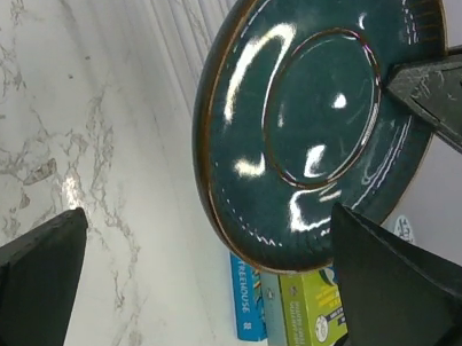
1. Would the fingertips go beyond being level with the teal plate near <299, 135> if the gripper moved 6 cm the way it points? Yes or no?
Yes.
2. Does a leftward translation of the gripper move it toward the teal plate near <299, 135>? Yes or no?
No.
